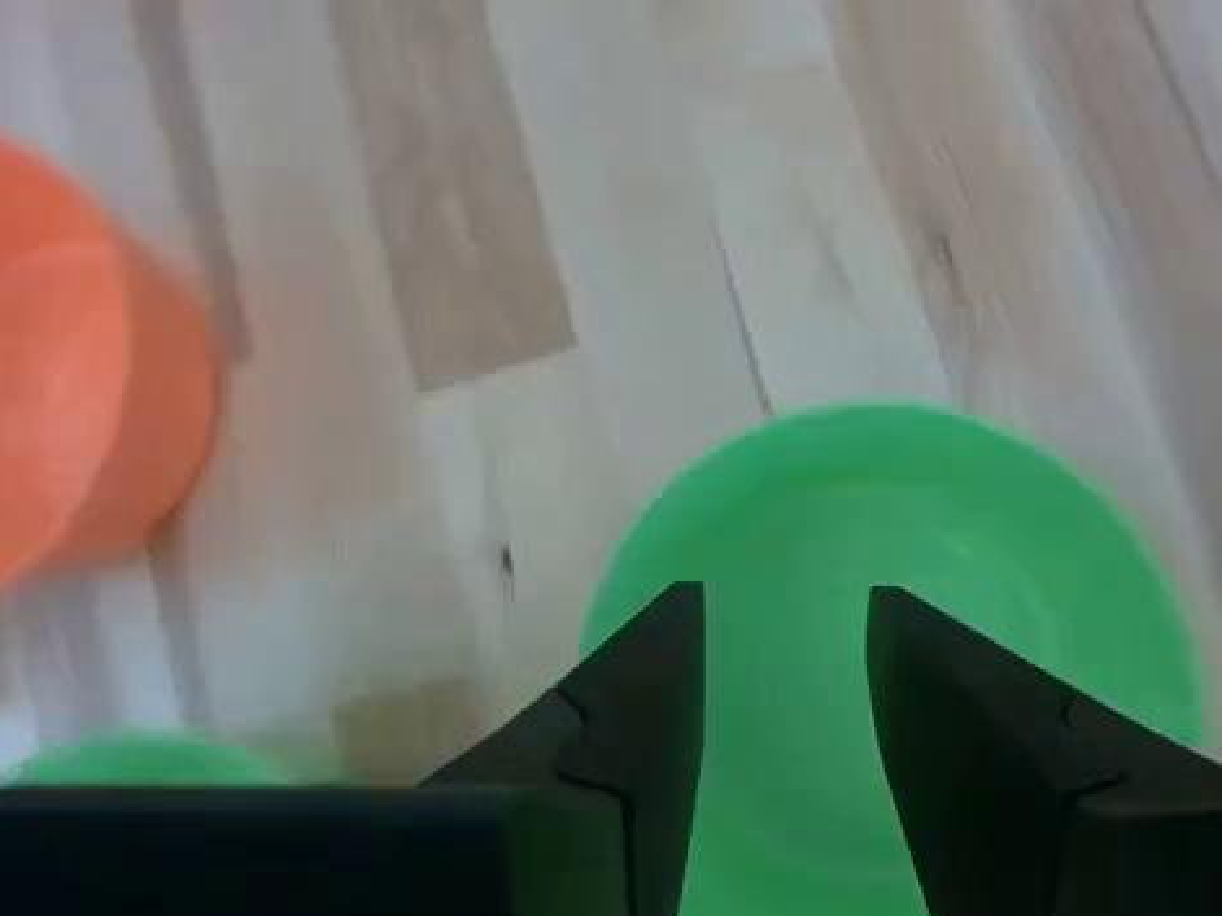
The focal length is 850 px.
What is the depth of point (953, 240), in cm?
21.4
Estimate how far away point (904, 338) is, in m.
0.212
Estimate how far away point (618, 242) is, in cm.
22.5
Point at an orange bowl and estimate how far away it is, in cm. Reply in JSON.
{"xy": [42, 359], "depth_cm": 24.1}
